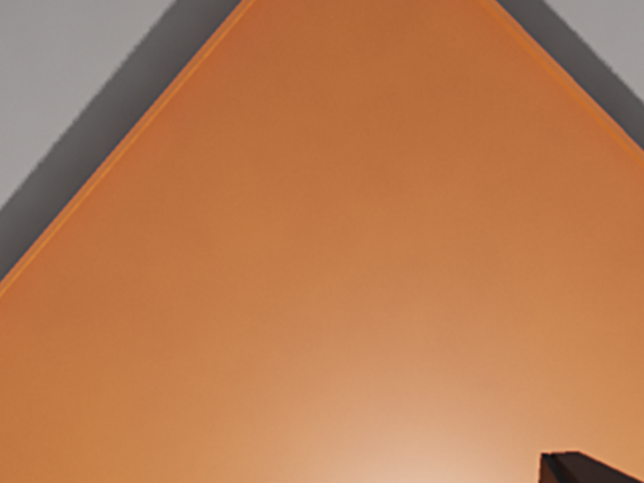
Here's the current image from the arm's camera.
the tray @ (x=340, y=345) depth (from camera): 27.3 centimetres
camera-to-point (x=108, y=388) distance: 27.5 centimetres
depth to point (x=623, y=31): 25.6 centimetres
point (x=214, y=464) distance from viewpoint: 28.2 centimetres
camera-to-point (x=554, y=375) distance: 27.7 centimetres
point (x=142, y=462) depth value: 28.1 centimetres
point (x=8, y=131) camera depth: 25.8 centimetres
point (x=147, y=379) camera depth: 27.4 centimetres
